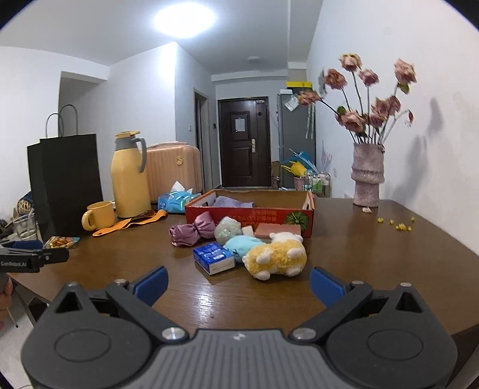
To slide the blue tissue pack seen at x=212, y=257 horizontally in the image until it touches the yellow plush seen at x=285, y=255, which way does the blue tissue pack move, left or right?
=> right
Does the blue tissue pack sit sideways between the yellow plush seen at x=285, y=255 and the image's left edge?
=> yes
